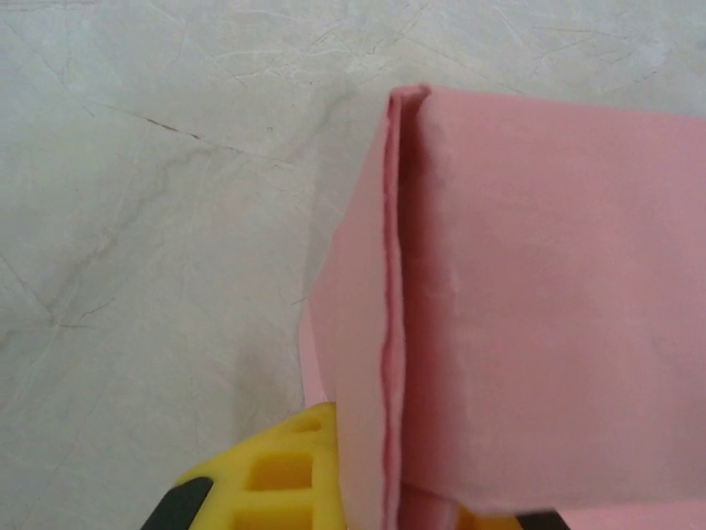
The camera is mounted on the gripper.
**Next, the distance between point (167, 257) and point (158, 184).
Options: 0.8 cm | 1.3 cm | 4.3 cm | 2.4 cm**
2.4 cm

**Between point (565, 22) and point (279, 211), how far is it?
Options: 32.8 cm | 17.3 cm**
17.3 cm

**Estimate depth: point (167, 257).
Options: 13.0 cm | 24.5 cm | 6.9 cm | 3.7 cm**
13.0 cm

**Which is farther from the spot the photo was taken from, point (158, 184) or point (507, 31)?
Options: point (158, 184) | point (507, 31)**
point (507, 31)

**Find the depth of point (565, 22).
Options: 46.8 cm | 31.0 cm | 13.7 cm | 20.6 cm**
20.6 cm

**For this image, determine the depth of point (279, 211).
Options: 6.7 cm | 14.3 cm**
14.3 cm

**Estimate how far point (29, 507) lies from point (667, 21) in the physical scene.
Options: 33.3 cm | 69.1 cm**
33.3 cm

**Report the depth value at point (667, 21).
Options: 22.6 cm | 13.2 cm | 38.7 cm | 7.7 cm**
22.6 cm

